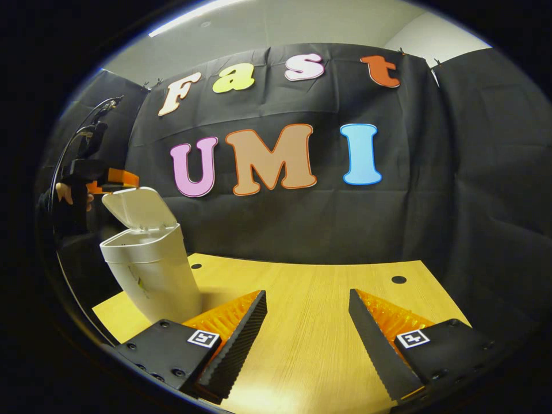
The distance from the camera to the white desktop garbage bin seen at x=153, y=276 comes out to 0.30 meters.
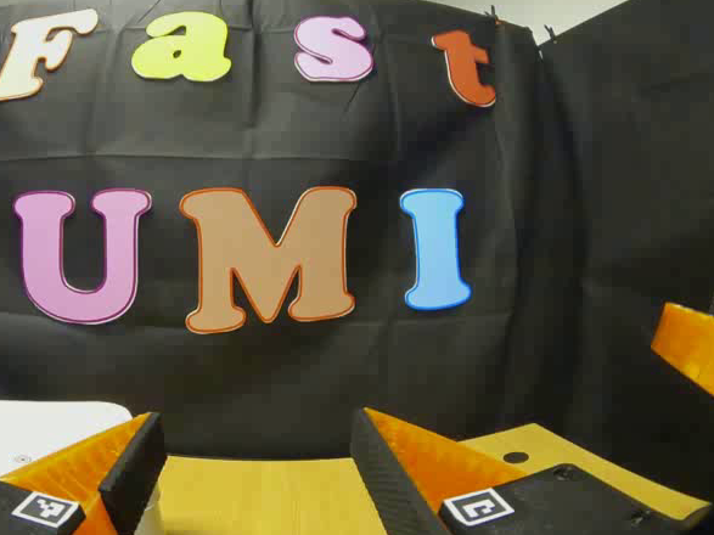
The distance from the camera to the point at x=241, y=293 comes out to 0.68 meters.
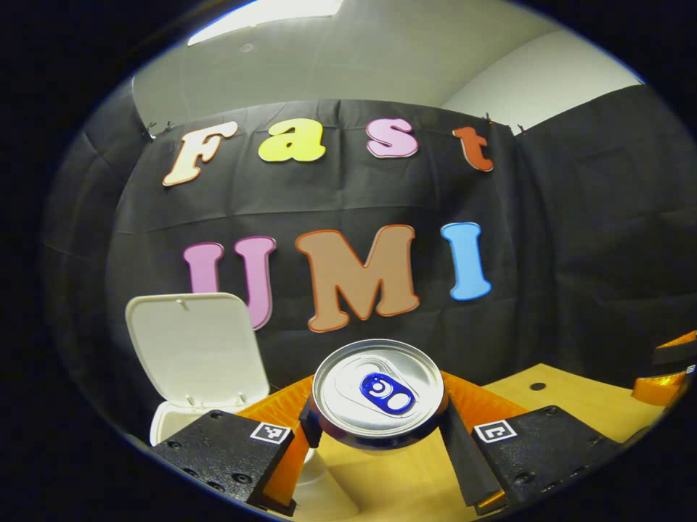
The distance from the camera to the point at x=239, y=326 comes out to 0.26 meters.
